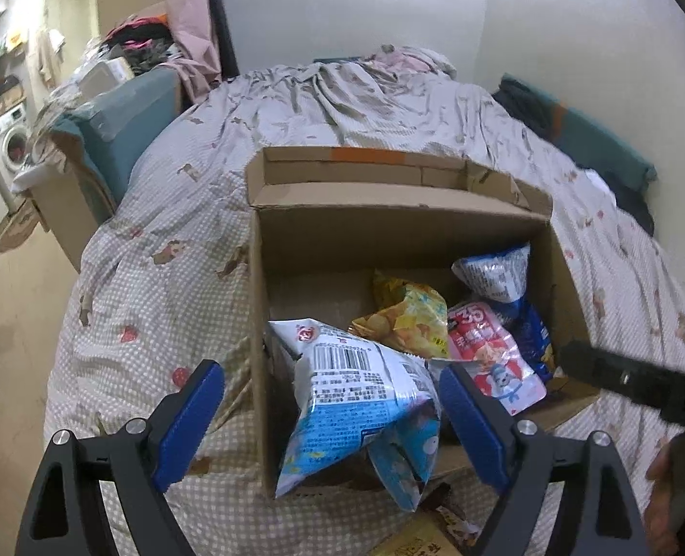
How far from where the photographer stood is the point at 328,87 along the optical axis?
951mm

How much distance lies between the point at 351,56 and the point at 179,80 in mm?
1003

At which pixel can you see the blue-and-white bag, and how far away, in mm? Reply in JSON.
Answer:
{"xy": [358, 400], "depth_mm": 118}

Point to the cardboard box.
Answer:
(260, 284)

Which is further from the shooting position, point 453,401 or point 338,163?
point 338,163

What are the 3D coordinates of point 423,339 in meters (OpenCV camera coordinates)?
(0.062, 0.046, 0.219)

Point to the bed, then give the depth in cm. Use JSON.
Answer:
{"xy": [160, 245], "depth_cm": 34.6}

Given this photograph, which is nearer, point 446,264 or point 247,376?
point 247,376

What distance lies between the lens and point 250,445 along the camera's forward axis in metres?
0.21

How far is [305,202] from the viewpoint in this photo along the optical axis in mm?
202

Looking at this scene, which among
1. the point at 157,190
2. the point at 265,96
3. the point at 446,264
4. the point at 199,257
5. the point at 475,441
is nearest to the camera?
the point at 475,441

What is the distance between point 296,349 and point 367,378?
0.140 feet

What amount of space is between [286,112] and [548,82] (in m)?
1.23

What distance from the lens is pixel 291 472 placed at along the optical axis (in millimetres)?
100

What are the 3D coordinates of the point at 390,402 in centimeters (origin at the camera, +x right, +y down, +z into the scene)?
(2.1, 5.3, 11.8)

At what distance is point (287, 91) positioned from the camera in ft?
3.01

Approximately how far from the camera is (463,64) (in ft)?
4.30

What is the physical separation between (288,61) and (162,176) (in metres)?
1.19

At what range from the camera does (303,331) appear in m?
0.16

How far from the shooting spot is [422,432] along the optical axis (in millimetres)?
121
